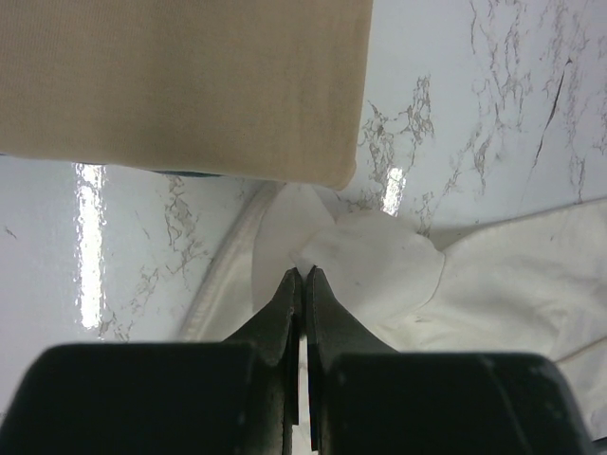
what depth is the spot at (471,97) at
roughly 0.307 m
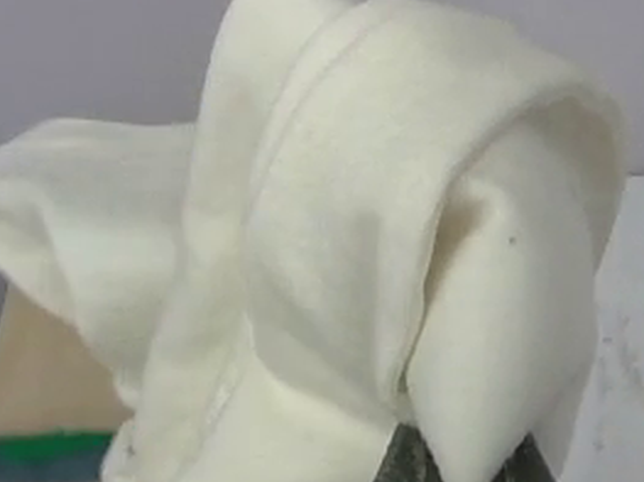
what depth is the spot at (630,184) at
roughly 0.821 m
